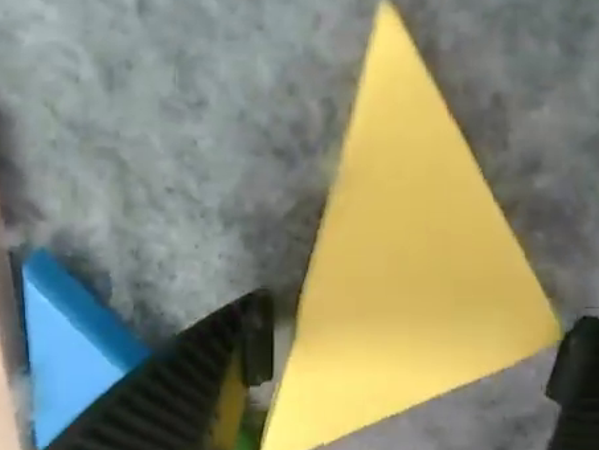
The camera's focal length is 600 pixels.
Prompt: Out of the point at <273, 33> and the point at <3, 358>, which one is the farther away?
Response: The point at <3, 358> is deeper.

Prompt: Estimate depth: the point at <541, 197>.
Response: That's 10.5 centimeters.

Prompt: Tell me the distance between the camera and the yellow triangle seen at <407, 254>.
Response: Roughly 10.3 centimeters.

Prompt: How far from the camera would you say the point at <384, 232> is?
Response: 10.2 centimeters, roughly.

